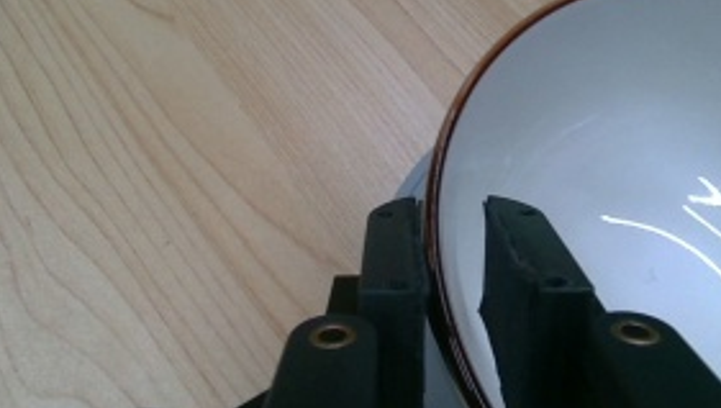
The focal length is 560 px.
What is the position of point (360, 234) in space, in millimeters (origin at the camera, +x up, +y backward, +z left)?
(-9, -160, 0)

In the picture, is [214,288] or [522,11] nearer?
[214,288]

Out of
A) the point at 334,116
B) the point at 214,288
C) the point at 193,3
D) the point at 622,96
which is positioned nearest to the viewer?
the point at 622,96

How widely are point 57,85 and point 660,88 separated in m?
0.177

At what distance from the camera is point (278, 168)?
0.557ft

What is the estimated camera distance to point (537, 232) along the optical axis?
8.5 cm

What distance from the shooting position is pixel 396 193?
16.0 centimetres

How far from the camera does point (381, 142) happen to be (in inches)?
6.82

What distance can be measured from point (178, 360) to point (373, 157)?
7.8cm

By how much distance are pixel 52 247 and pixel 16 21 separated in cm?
8.8

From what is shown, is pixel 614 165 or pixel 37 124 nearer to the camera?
pixel 614 165

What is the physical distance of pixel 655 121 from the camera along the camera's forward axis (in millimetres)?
136

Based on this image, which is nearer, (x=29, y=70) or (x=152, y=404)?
(x=152, y=404)

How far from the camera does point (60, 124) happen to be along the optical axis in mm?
178

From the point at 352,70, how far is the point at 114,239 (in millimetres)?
89

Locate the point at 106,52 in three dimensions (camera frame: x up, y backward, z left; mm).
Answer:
(50, -191, 83)

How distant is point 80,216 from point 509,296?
13.0cm

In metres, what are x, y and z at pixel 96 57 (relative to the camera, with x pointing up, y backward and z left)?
(0.048, -0.190, 0.086)

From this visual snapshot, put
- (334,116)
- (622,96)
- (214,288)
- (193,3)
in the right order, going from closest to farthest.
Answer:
(622,96) → (214,288) → (334,116) → (193,3)

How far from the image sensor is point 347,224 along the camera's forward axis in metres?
0.161

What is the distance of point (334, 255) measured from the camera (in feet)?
0.515

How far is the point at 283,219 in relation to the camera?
0.162 meters
